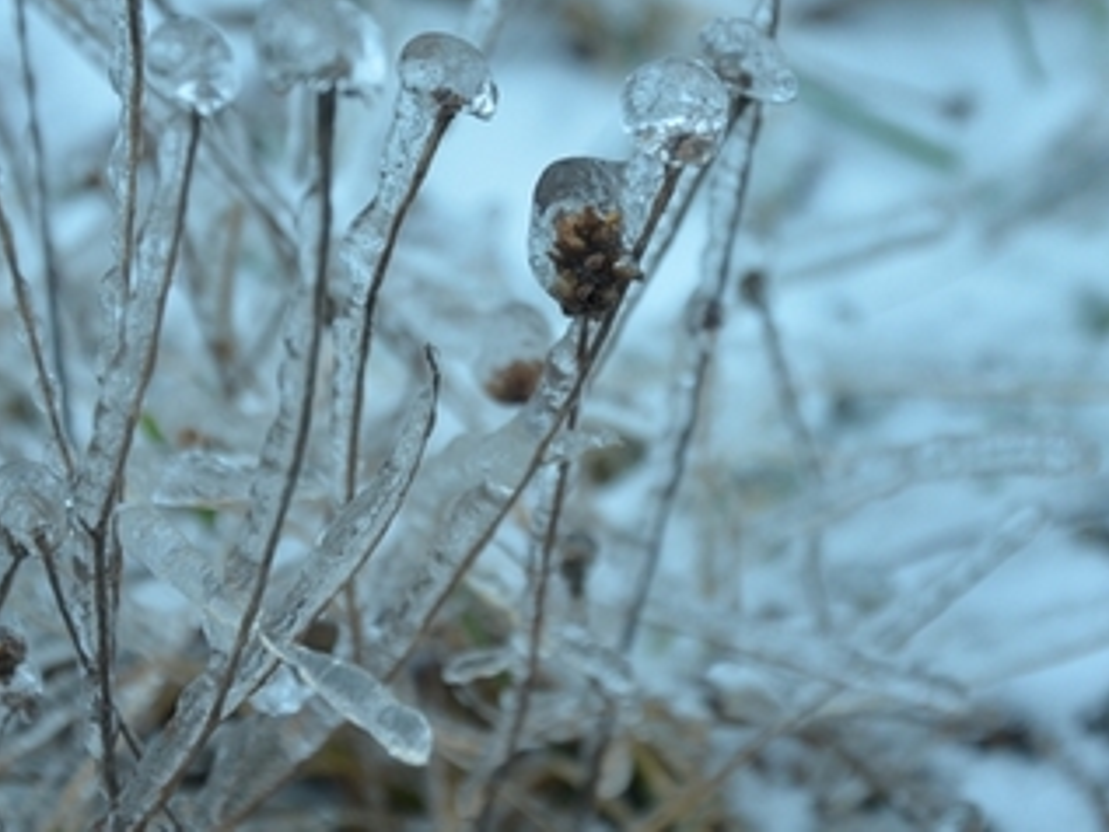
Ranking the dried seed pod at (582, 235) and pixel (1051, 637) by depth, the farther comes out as pixel (1051, 637).
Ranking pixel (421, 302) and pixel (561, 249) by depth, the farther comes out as pixel (421, 302).
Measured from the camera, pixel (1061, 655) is 38.2cm away.
